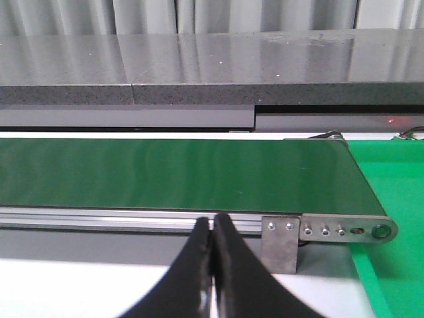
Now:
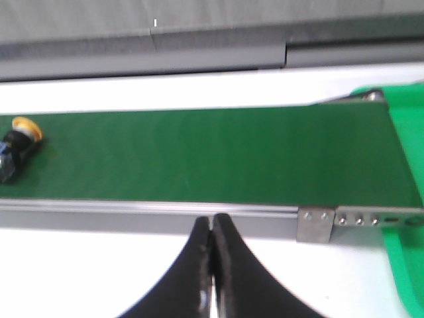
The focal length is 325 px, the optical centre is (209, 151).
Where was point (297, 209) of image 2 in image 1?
[261, 218]
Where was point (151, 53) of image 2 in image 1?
[129, 106]
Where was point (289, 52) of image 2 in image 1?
[257, 116]
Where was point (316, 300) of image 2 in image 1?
out of view
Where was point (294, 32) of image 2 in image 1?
[262, 94]
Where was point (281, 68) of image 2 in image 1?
[250, 132]
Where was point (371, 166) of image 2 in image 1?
[334, 184]
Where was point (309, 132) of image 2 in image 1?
[274, 158]
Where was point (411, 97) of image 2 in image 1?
[370, 150]
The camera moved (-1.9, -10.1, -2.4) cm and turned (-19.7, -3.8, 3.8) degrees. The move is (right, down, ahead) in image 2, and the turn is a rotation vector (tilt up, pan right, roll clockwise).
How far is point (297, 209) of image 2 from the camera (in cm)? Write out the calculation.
In image 1: (261, 218)
Lens distortion: small
With the camera's turn undone = (261, 218) rotated by (19.7, 3.8, -3.8) degrees = (284, 101)
Disparity in y = 101 - 209 = -108 px
Pixels from centre = 101 - 151 = -50 px
Depth = (focal length × move down - pixels from centre × move ahead) / disparity = (325 × (-10.1) - (-50) × (-2.4)) / (-108) = (-3282.5 - 120) / (-108) = -3402.5 / (-108) = 31.5 cm
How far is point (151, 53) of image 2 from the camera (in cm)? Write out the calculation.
In image 1: (129, 106)
Lens distortion: small
With the camera's turn undone = (129, 106) rotated by (19.7, 3.8, -3.8) degrees = (137, -11)
Disparity in y = -11 - 53 = -64 px
Pixels from centre = -11 - 151 = -162 px
Depth = (focal length × move down - pixels from centre × move ahead) / disparity = (325 × (-10.1) - (-162) × (-2.4)) / (-64) = (-3282.5 - 388.8) / (-64) = -3671.3 / (-64) = 57.4 cm
